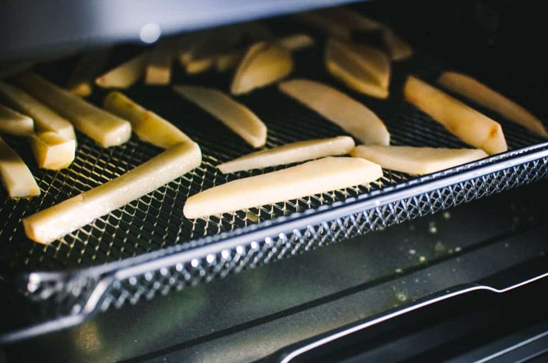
How far from the camera would you say the cut potato wedge at 282,186 is (meters)? Tell me briefly. -> Maybe 0.383m.
How far from the camera would you say point 502,296 is (meters)? Tell me briefly. -> Maybe 0.395m.
How far from the camera would you say point 484,5 is (meters)? Tell me briefly. -> Maybe 0.469m.
How far from the camera would you say point 171,220 is (meters)? Tell me briefly. -> Maybe 0.388m.
How far from the camera would you say point 473,222 is (meters)? Tell me briefly. -> Maybe 0.456m.
Find the distance between the cut potato wedge at 282,186 and point 171,220. Use meters. Tell me briefly. -> Looks like 0.050m.
What is the Euclidean distance between point 473,222 and point 502,296 (meters)? Tell me briefly. -> Somewhere around 0.068m.
